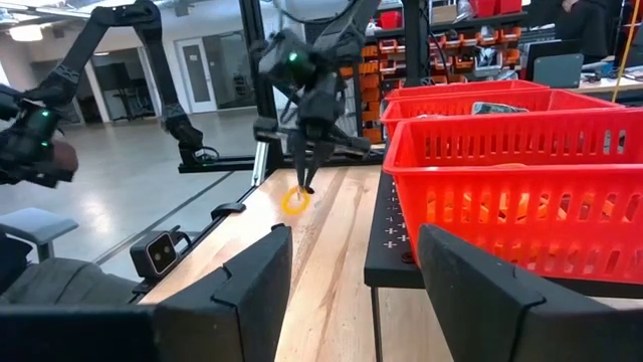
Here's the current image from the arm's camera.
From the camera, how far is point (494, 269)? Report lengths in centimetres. 7.3 centimetres
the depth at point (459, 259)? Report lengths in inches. 3.2 inches
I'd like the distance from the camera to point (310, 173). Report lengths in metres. 0.479 metres
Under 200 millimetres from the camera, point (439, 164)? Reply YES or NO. NO
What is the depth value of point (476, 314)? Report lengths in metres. 0.073 metres
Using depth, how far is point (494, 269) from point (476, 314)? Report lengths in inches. 0.4 inches
